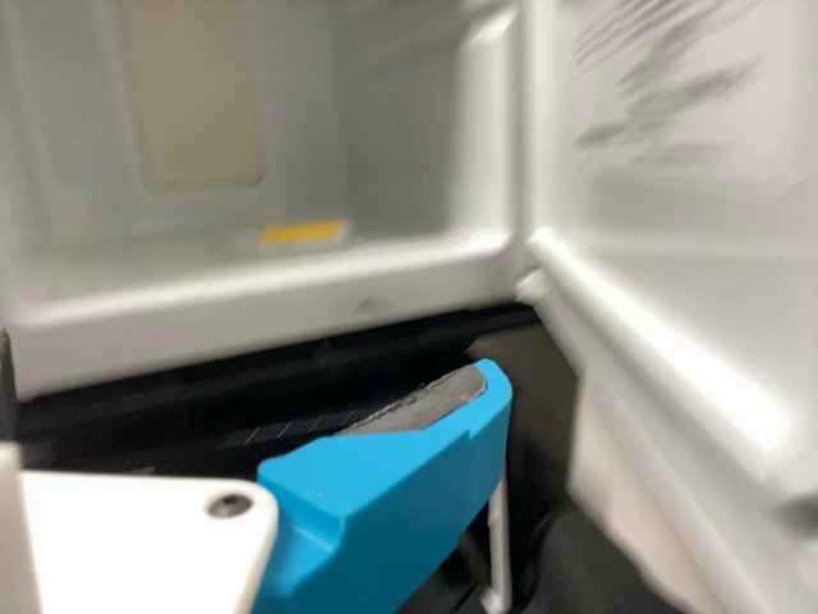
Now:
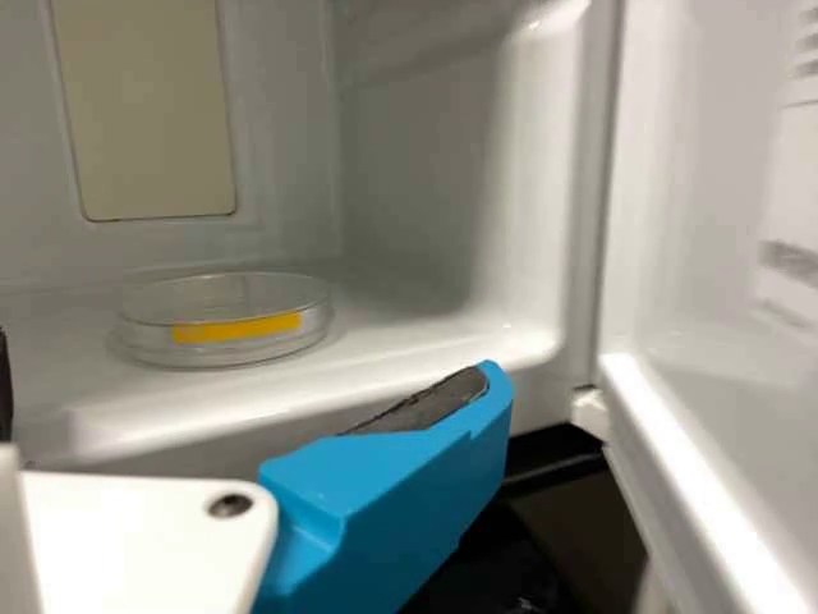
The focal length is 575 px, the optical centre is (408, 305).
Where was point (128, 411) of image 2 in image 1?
[246, 275]
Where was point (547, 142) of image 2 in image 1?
[493, 108]
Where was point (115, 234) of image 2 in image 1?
[170, 199]
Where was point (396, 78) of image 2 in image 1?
[385, 71]
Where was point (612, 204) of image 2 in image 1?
[534, 145]
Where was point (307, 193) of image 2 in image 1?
[315, 164]
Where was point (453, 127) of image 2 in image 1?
[429, 104]
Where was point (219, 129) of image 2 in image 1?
[246, 115]
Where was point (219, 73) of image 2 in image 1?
[245, 71]
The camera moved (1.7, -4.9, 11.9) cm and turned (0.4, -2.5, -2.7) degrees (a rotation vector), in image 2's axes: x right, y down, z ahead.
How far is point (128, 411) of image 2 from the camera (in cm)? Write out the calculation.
In image 1: (246, 275)
Lens distortion: small
Corrected for the turn = (246, 275) rotated by (-0.4, 2.5, 2.7) degrees = (274, 272)
Shift in x = 274 − 128 = 146 px
Pixels from centre = 274 − 408 = -134 px
Depth = (focal length × move right − pixels from centre × move ahead) ÷ shift = (575 × 1.7 − (-134) × 11.9) ÷ 146 = (977.5 − (-1594.6)) ÷ 146 = 2572.1 ÷ 146 = 17.6 cm
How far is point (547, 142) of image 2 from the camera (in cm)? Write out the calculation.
In image 1: (493, 108)
Lens distortion: small
Corrected for the turn = (493, 108) rotated by (-0.4, 2.5, 2.7) degrees = (528, 116)
Shift in y = 116 − 142 = -26 px
Pixels from centre = 116 − 305 = -189 px
Depth = (focal length × move down − pixels from centre × move ahead) ÷ shift = (575 × (-4.9) − (-189) × 11.9) ÷ (-26) = (-2817.5 − (-2249.1)) ÷ (-26) = -568.4 ÷ (-26) = 21.9 cm
